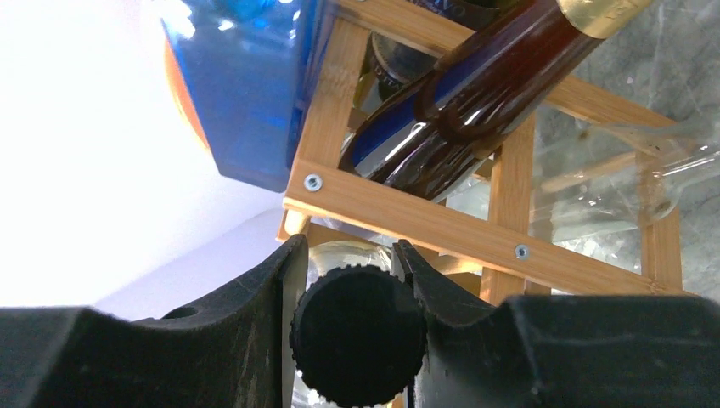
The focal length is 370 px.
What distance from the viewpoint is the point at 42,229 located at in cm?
64.0

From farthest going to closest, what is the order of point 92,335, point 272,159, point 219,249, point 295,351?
point 219,249
point 272,159
point 295,351
point 92,335

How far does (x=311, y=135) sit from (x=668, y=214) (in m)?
0.214

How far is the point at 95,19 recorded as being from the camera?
0.446m

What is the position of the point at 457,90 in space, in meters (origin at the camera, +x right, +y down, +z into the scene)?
(0.042, -0.052, 0.170)

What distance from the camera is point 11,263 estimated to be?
65.9cm

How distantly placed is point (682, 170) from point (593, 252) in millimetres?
161

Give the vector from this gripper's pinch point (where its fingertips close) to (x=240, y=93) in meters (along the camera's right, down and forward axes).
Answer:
(-0.052, -0.068, 0.018)

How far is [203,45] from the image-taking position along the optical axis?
13.8 centimetres

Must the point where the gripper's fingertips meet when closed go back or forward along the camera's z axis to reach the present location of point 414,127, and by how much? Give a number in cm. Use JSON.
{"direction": "forward", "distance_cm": 4.8}

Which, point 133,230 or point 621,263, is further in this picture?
point 133,230

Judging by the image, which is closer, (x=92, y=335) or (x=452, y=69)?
(x=92, y=335)

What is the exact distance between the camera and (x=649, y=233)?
8.45 inches

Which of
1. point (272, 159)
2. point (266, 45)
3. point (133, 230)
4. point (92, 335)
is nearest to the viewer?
point (92, 335)

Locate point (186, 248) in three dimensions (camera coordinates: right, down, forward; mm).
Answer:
(-456, 117, 928)

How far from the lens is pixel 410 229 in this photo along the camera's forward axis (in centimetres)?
16.4

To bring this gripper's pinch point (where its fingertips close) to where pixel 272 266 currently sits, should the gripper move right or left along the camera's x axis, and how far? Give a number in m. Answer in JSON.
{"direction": "left", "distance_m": 0.022}

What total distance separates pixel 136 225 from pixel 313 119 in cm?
74.9

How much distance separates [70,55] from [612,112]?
0.589 meters

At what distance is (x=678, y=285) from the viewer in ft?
0.673

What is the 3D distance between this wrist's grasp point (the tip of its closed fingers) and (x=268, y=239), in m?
0.867

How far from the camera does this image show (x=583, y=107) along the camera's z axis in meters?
0.208

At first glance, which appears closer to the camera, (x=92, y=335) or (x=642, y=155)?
(x=92, y=335)

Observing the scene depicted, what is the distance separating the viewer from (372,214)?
0.529 ft

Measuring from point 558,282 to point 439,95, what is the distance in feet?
0.351

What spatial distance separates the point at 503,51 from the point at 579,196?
0.393 ft

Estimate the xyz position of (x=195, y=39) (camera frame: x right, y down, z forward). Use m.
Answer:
(-0.064, -0.061, 0.136)
